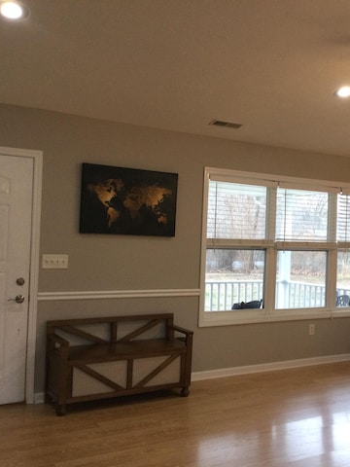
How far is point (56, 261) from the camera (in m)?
3.807
